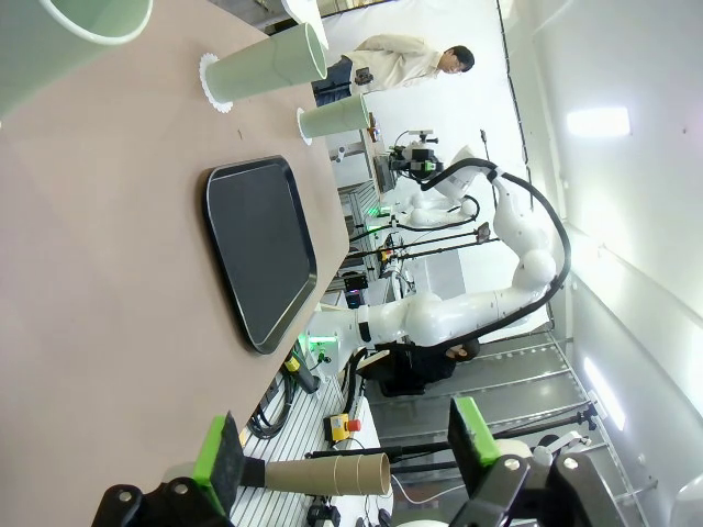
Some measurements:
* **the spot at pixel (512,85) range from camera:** 327 cm.
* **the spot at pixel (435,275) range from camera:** 271 cm.
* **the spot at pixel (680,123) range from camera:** 164 cm.
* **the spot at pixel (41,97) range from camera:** 23 cm.
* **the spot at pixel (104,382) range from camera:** 27 cm.
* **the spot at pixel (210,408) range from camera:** 40 cm.
